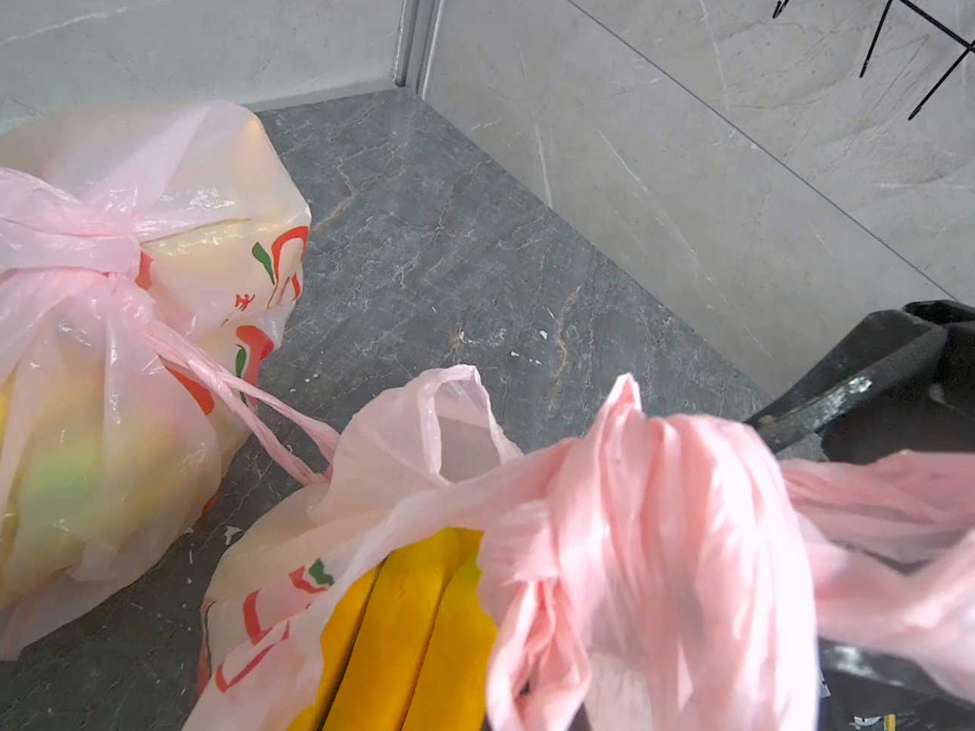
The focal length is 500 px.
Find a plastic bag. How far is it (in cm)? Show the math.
Location: (73, 274)
Endpoints: (53, 117), (68, 621)
Apparent span = sqrt((68 - 53)^2 + (621 - 117)^2) = 504 px
True span ≈ 21.8 cm
Distance = focal length * true span / apparent span = 500 * 21.8 / 504 = 21.6 cm
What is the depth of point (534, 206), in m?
0.643
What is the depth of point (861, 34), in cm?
46.1
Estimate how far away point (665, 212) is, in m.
0.642
